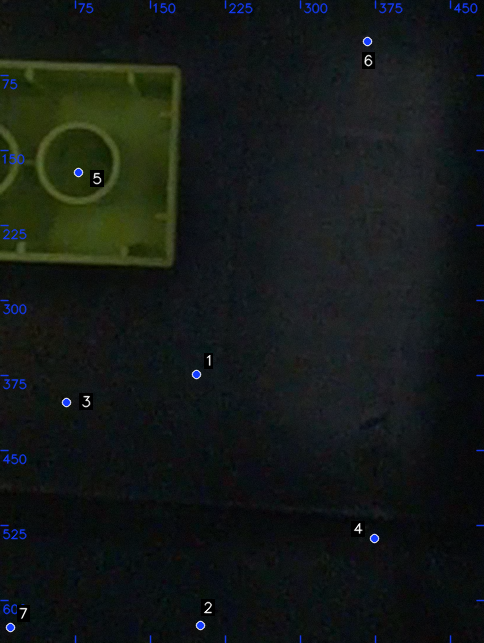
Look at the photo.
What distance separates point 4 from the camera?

Approx. 16.4 cm.

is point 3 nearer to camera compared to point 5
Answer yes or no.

No.

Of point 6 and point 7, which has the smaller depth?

Point 7.

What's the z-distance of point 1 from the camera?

Approx. 17.1 cm.

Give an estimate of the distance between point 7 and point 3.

Approx. 5.7 cm.

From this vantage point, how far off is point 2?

Approx. 12.5 cm.

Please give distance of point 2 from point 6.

Approx. 10.3 cm.

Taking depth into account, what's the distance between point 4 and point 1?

Approx. 4.2 cm.

